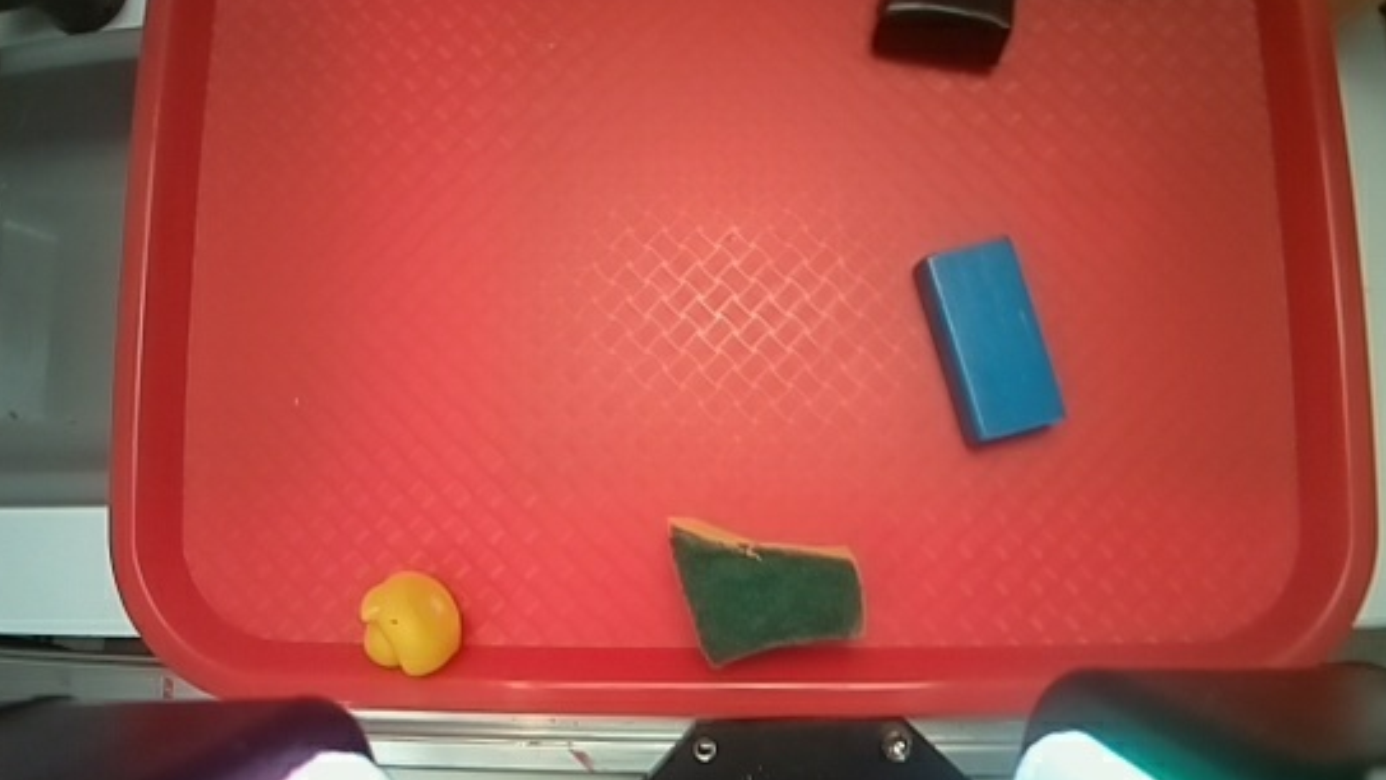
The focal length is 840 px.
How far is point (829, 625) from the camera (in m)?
0.254
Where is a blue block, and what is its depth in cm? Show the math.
Pixel: (992, 340)
Edges: (961, 248), (1019, 436)
Apparent span = sqrt((1019 - 961)^2 + (436 - 248)^2) = 197 px
Actual span ≈ 6.4 cm
Distance = focal length * actual span / apparent span = 840 * 6.4 / 197 = 27.3 cm
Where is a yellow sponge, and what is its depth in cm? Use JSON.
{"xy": [770, 590], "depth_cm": 25.5}
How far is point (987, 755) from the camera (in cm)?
27.5
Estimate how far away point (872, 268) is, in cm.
28.9
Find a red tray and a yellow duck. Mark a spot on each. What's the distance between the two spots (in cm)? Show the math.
Red tray: pixel (1328, 335), depth ≈ 26.8 cm
Yellow duck: pixel (411, 623), depth ≈ 26.1 cm
Difference in the image plane ≈ 31.6 cm
Depth difference = 26.8 - 26.1 = 0.7 cm
Straight-line distance = sqrt(difference in the image plane^2 + depth difference^2) = sqrt(31.6^2 + 0.7^2) = 31.6 cm
